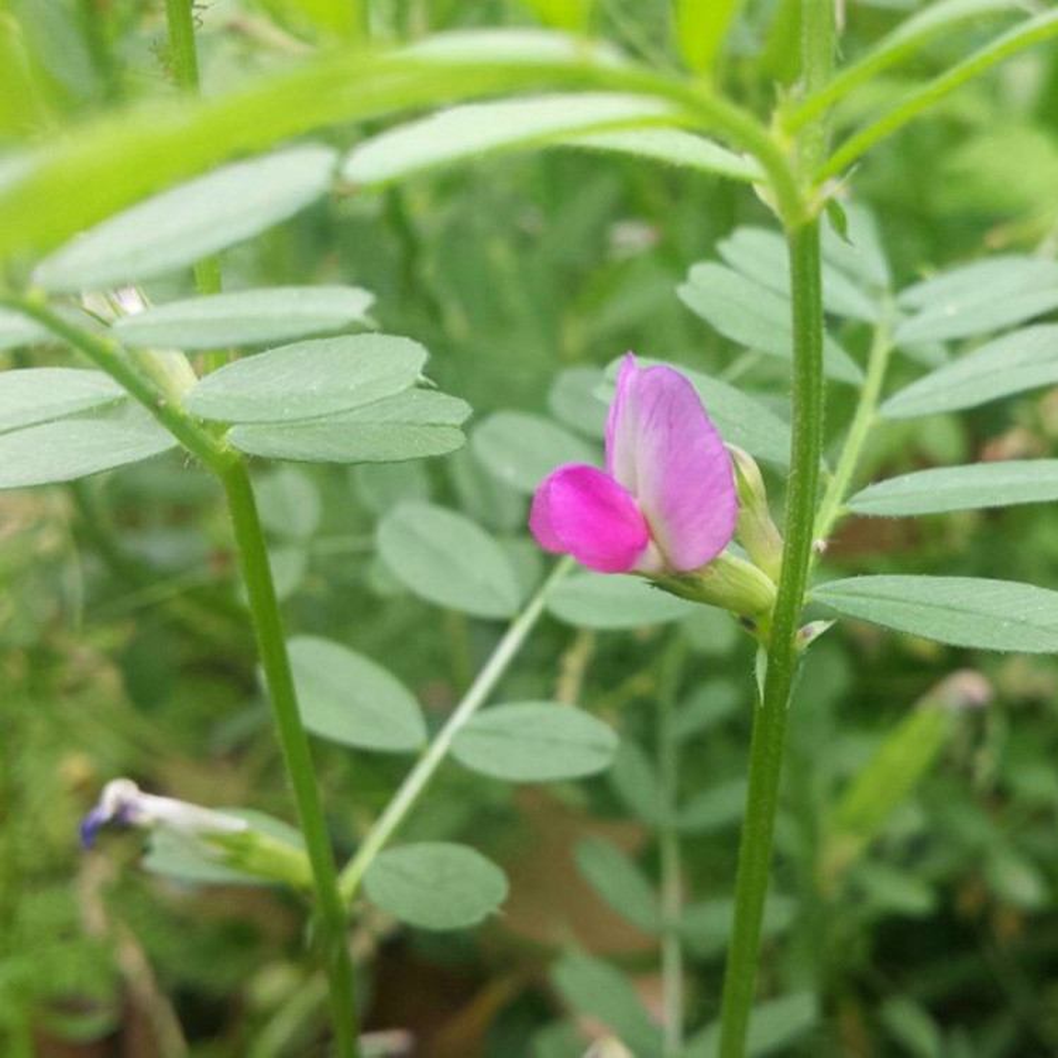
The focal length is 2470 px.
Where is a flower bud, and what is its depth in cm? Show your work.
Position in the image: (199, 832)
Edges: (100, 801), (309, 869)
Size in the image = √((309 − 100)² + (869 − 801)²) = 220 px
Physical size ≈ 1.9 cm
Distance = focal length × physical size ÷ size in the image = 2470 × 1.9 ÷ 220 = 21.3 cm
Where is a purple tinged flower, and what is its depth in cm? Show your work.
Position in the image: (645, 485)
Edges: (588, 567), (698, 398)
Size in the image = √((698 − 588)² + (567 − 398)²) = 202 px
Physical size ≈ 1.5 cm
Distance = focal length × physical size ÷ size in the image = 2470 × 1.5 ÷ 202 = 18.3 cm
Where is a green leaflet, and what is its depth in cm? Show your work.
Position in the image: (191, 222)
Edges: (41, 284), (335, 157)
Size in the image = √((335 − 41)² + (284 − 157)²) = 320 px
Physical size ≈ 1.9 cm
Distance = focal length × physical size ÷ size in the image = 2470 × 1.9 ÷ 320 = 14.7 cm
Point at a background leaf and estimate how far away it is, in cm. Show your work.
Position in the image: (491, 131)
Edges: (342, 165), (672, 106)
Size in the image = √((672 − 342)² + (165 − 106)²) = 335 px
Physical size ≈ 2.0 cm
Distance = focal length × physical size ÷ size in the image = 2470 × 2.0 ÷ 335 = 14.7 cm
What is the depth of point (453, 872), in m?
0.22
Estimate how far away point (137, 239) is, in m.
0.15
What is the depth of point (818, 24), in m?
0.17
